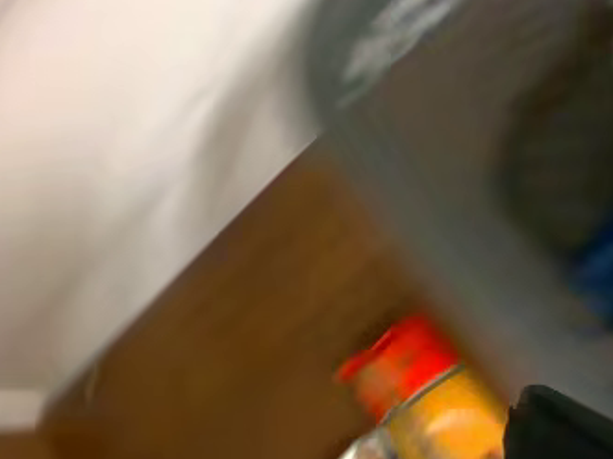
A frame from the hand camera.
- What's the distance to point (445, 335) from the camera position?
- 21.1 inches
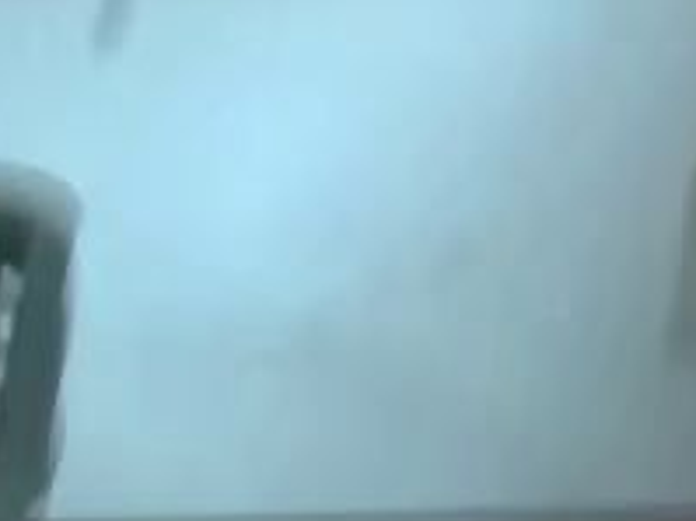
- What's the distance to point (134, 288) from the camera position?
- 26.3 inches
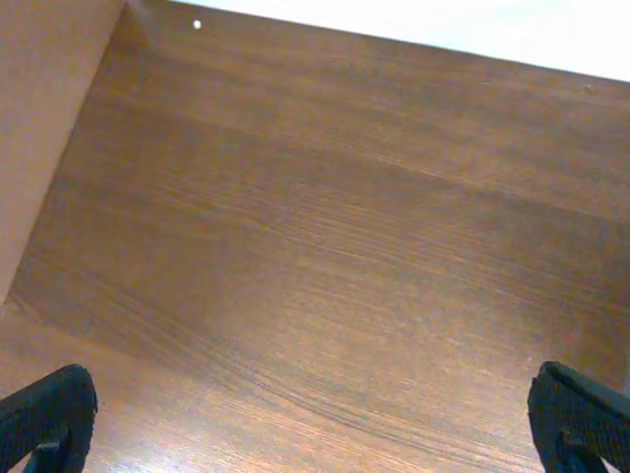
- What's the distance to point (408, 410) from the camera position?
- 16.1 inches
